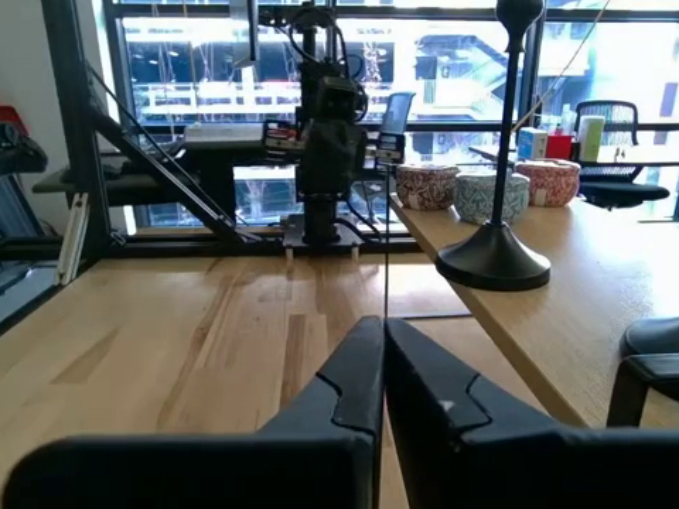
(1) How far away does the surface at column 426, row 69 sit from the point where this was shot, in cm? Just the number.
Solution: 353.7
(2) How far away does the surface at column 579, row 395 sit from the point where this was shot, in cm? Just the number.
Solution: 16.5
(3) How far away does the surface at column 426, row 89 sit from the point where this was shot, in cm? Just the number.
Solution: 358.1
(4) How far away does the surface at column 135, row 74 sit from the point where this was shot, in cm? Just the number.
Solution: 350.8
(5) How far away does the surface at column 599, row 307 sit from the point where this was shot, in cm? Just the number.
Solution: 23.3
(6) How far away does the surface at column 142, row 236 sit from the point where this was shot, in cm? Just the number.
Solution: 79.9
